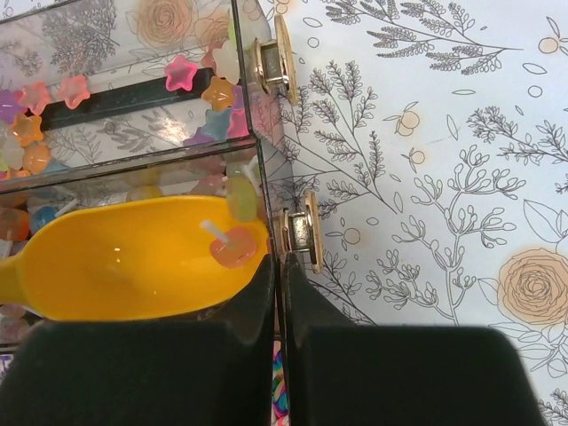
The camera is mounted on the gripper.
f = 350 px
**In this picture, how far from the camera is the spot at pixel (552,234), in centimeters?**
17.3 cm

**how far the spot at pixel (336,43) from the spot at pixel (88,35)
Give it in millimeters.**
161 mm

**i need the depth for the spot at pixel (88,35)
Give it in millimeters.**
224 mm

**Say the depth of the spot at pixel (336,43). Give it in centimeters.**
19.2 cm

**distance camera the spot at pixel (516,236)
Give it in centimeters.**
17.7 cm

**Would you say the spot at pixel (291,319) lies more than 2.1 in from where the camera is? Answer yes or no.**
yes

